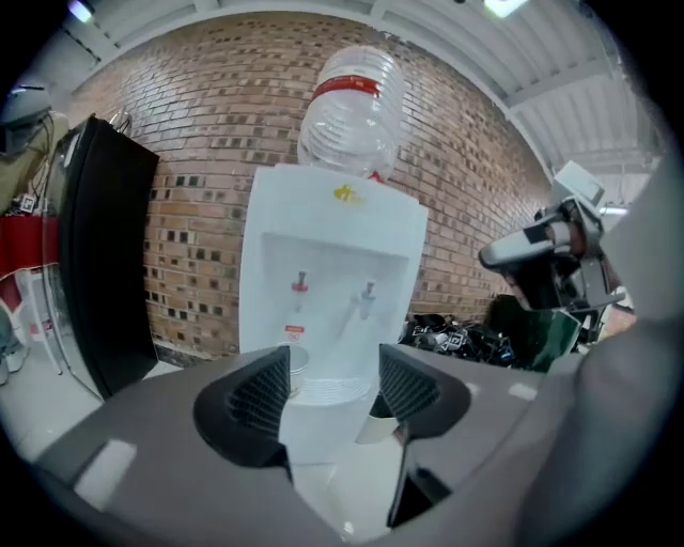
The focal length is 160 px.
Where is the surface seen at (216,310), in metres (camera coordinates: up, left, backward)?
(-0.167, 0.548, -0.601)

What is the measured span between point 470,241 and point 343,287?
99.4 cm

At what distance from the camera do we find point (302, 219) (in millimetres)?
222

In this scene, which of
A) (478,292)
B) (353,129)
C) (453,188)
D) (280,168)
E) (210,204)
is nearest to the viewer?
(280,168)

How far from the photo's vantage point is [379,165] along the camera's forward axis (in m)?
0.305

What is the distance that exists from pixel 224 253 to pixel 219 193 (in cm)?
24.5

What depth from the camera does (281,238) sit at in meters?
0.222

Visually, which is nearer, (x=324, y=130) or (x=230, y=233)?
(x=324, y=130)

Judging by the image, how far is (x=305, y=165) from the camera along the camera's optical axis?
313mm

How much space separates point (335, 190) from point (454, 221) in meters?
0.858

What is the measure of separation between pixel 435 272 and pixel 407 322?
30.5cm

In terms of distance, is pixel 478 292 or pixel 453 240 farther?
pixel 478 292

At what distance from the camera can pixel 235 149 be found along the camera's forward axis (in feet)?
1.619

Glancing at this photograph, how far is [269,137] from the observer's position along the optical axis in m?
0.514

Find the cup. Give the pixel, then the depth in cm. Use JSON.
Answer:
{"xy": [297, 363], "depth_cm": 26.5}

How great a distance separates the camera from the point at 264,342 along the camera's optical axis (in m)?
0.248

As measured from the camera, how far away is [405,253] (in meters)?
0.266

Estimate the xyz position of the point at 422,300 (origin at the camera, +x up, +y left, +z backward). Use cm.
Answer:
(-15.3, -44.7, -81.7)

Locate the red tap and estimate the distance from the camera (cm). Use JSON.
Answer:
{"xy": [299, 281], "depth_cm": 23.9}
